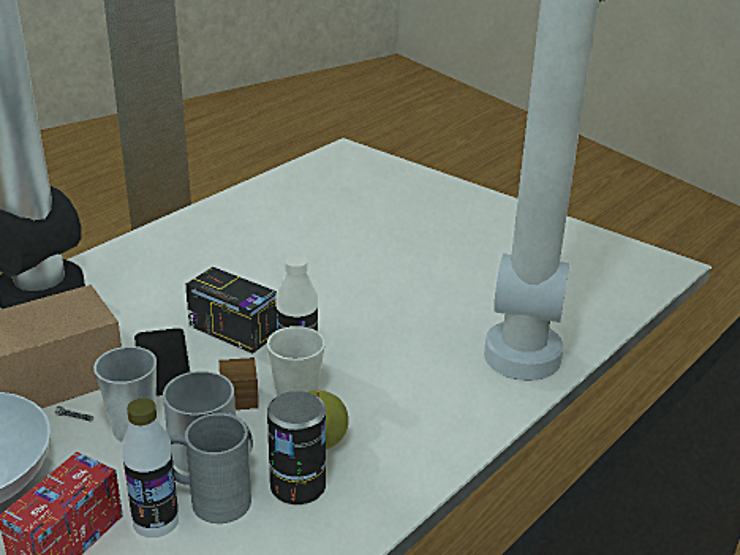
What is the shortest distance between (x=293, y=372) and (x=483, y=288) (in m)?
0.433

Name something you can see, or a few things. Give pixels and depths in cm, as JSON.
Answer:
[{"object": "box", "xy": [231, 309], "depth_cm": 132.9}, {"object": "cube", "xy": [242, 381], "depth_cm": 121.6}, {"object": "cup", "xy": [296, 370], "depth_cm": 119.8}]

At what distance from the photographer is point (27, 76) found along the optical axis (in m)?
1.278

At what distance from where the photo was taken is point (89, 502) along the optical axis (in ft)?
3.289

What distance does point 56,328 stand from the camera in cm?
121.4

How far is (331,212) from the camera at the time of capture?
173.0 centimetres

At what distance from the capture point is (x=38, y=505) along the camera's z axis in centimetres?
97.9

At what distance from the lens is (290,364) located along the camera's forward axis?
1.191m

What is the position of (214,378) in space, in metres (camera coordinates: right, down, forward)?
(-0.192, 0.125, 1.156)

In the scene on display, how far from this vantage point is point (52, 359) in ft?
3.944

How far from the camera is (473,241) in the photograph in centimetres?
165.0

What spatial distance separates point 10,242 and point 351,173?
74.1cm

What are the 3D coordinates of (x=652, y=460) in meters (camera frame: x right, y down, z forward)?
(0.324, 0.211, 1.114)

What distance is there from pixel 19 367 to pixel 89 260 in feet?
1.345
